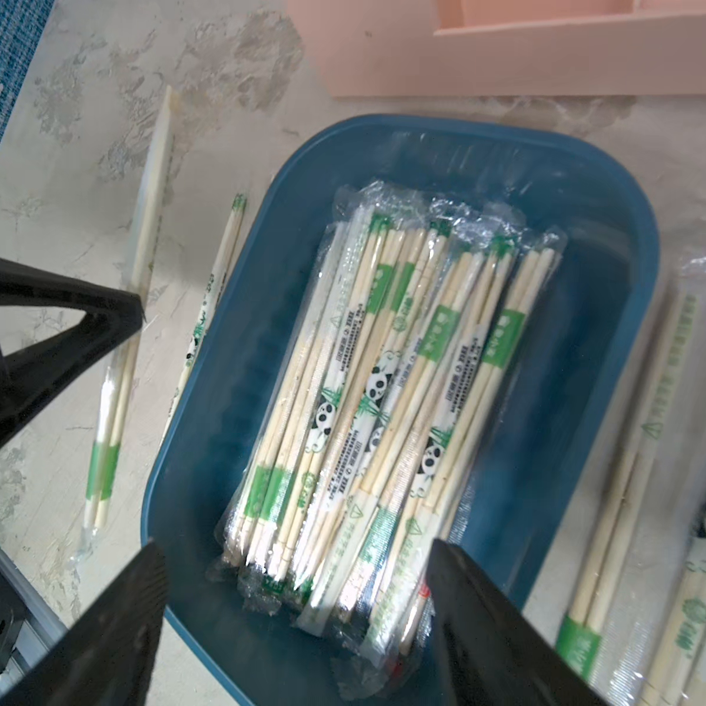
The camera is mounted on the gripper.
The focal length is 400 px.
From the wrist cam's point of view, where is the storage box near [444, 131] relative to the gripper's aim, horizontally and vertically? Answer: Slide 6.1 cm to the right and 9.0 cm up.
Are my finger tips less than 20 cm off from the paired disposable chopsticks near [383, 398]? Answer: yes
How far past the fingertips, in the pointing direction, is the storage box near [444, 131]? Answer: 13.0 cm along the approach axis.
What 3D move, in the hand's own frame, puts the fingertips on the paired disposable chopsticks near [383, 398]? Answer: The TCP reaches the paired disposable chopsticks near [383, 398] after a tool-frame translation of 4.5 cm to the right, 3.0 cm down and 12.1 cm forward.
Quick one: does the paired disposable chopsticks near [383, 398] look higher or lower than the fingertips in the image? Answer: The paired disposable chopsticks near [383, 398] is higher in the image.
